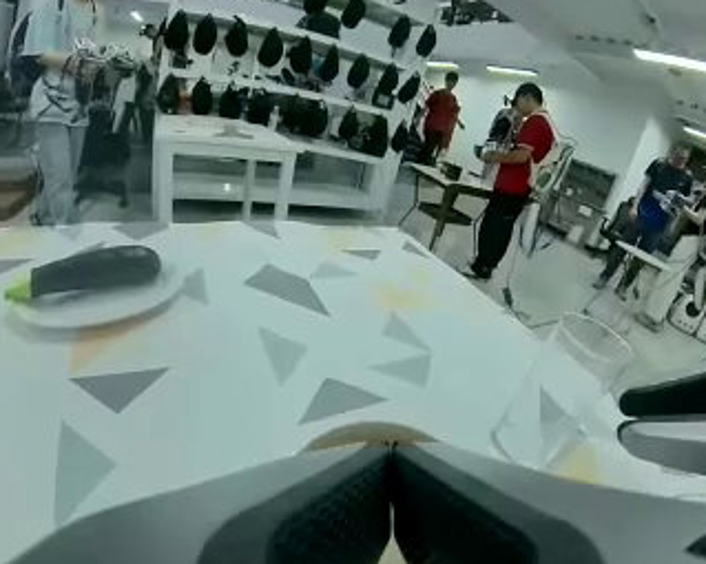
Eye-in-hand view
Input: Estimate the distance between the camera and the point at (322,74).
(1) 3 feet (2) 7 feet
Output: (2) 7 feet
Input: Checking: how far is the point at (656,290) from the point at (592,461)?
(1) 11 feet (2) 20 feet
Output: (1) 11 feet
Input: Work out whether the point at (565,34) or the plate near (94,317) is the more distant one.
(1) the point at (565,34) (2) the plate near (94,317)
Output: (1) the point at (565,34)
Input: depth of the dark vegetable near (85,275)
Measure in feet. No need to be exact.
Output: 1 foot
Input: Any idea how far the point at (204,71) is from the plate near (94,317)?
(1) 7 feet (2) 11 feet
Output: (1) 7 feet
